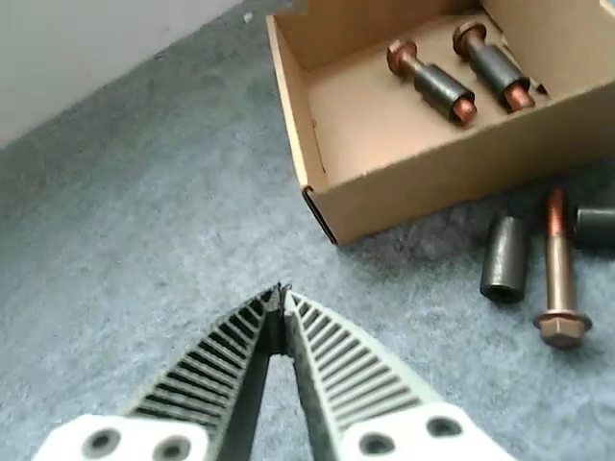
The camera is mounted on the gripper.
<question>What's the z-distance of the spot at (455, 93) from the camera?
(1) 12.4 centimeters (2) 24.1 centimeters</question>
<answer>2</answer>
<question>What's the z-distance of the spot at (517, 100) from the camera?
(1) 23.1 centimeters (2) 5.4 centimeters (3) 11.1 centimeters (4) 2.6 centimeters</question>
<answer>1</answer>
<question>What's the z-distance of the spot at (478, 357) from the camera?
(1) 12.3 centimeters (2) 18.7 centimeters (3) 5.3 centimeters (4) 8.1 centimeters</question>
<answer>2</answer>
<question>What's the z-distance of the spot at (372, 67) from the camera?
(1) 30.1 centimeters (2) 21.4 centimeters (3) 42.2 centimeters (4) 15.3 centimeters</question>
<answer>1</answer>
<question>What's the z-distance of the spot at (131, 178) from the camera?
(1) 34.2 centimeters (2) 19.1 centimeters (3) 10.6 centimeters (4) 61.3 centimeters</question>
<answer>1</answer>
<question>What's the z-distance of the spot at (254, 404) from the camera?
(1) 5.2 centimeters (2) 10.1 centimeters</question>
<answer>2</answer>
